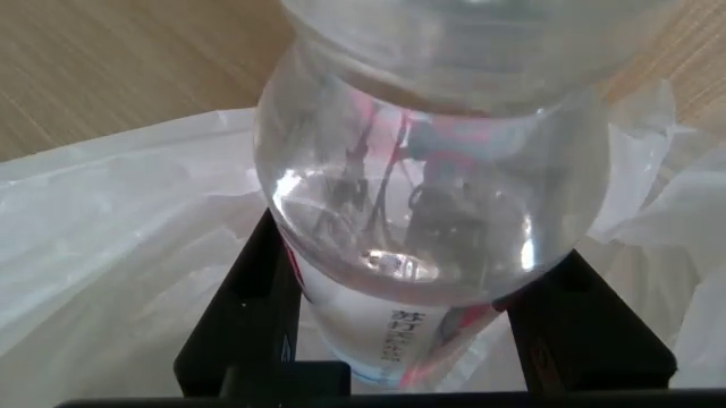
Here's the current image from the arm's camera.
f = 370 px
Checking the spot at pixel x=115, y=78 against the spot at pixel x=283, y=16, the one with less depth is the spot at pixel x=115, y=78.
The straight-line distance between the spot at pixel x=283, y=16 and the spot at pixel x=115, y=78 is 10 cm.
